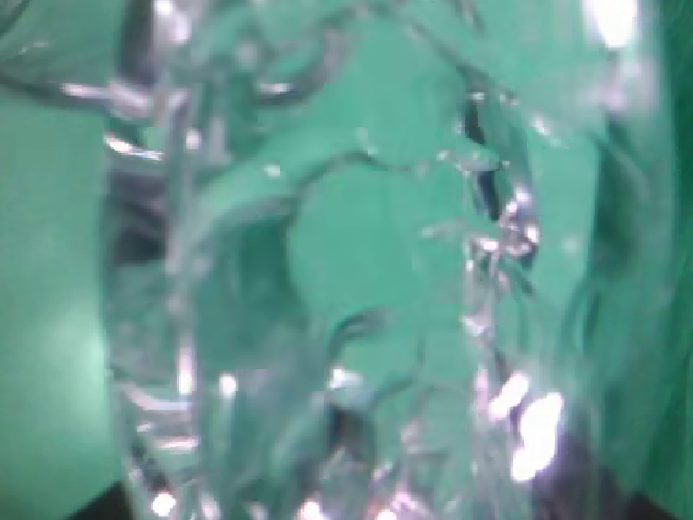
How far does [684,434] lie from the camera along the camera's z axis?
37.9 centimetres

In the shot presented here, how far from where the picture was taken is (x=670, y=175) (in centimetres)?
40.8

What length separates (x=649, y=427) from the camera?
389mm

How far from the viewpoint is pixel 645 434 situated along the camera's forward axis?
39.0 centimetres

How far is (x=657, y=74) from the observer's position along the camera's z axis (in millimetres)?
422

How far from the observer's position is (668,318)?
1.295 feet

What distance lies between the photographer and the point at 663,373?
39.1 centimetres

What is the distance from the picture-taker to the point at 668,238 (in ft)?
1.320
